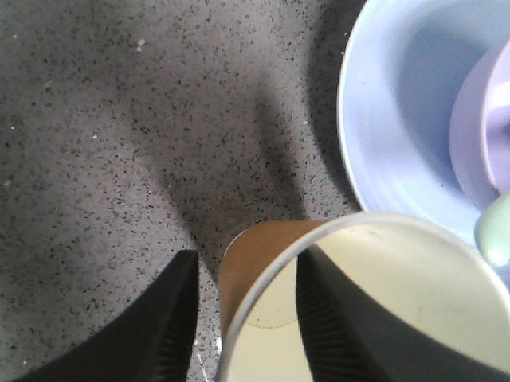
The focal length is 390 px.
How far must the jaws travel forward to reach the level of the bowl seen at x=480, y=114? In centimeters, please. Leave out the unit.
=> 8.6
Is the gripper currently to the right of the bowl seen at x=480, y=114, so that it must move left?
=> Nope.
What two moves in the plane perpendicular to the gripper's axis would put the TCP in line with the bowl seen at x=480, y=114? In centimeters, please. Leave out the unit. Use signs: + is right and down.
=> [11.4, -2.7]
